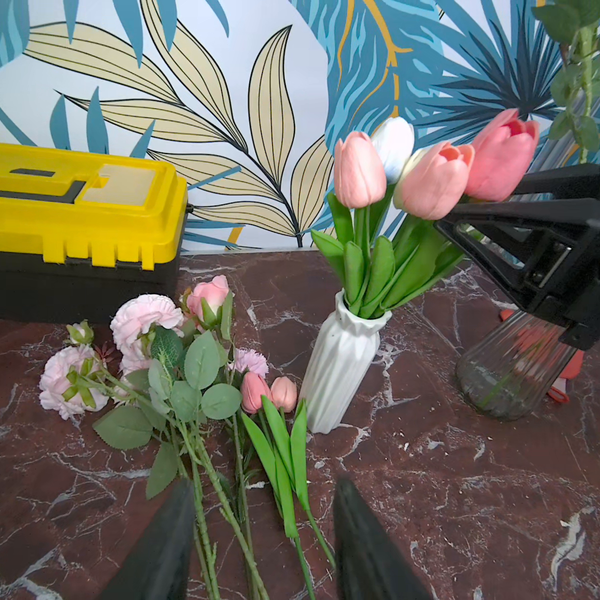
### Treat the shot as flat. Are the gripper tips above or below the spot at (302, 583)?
Above

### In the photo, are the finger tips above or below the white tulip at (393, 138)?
Below

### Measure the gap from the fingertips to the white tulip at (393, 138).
220 millimeters

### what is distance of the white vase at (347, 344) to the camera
322 millimeters

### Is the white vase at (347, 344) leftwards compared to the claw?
No

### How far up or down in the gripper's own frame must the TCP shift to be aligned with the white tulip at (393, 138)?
Up 76 millimeters

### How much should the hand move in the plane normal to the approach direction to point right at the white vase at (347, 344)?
Right 83 millimeters, then down 94 millimeters

